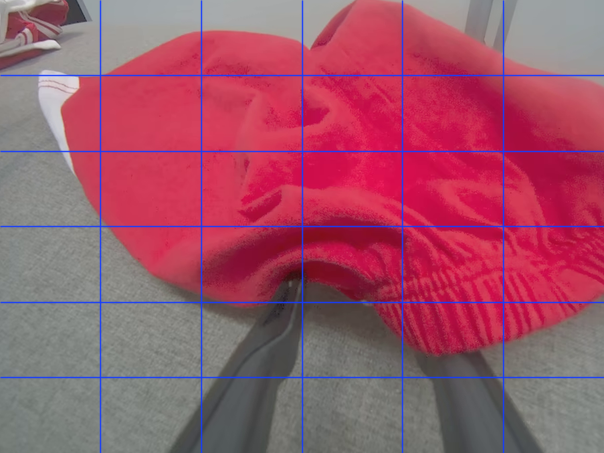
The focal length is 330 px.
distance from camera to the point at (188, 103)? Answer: 18.9 cm.
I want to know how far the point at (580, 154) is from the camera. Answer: 8.8 cm.
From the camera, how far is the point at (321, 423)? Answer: 10.3 cm.
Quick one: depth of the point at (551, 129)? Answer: 9.3 cm.
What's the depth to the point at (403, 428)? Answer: 9.7 cm.
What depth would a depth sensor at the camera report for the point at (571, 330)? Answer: 10.4 cm.
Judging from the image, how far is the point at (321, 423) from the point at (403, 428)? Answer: 2.5 cm.
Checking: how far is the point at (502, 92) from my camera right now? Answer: 10.3 cm.
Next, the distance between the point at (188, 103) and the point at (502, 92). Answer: 15.7 cm.
